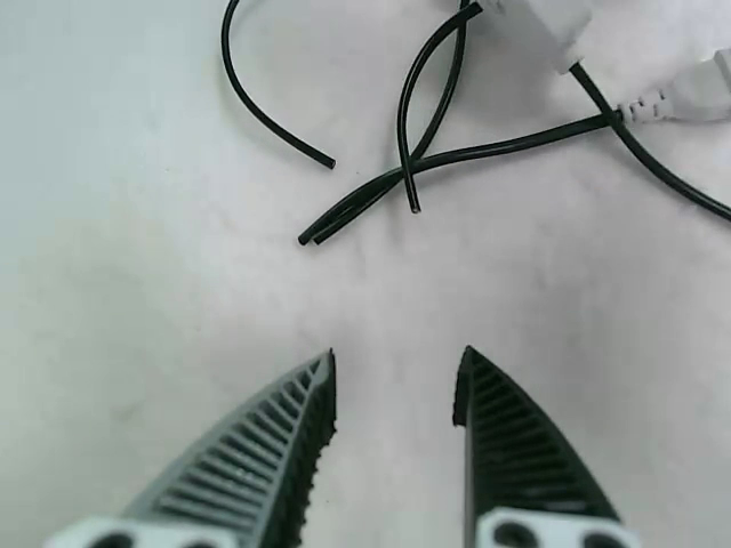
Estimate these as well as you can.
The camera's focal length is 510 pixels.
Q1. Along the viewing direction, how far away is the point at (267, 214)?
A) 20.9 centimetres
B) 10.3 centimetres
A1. A

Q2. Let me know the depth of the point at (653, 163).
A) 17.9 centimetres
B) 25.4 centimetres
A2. A

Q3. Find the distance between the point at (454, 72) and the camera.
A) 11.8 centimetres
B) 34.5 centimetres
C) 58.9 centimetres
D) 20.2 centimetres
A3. D

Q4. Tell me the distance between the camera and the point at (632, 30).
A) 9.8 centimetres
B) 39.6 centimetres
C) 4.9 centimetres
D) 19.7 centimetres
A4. D

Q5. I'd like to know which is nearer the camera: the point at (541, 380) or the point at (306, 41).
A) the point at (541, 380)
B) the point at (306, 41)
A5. A

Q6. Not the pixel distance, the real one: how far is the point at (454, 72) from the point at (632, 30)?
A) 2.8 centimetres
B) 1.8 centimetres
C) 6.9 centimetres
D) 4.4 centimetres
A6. C

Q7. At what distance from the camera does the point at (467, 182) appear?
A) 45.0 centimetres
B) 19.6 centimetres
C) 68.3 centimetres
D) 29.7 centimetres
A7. B

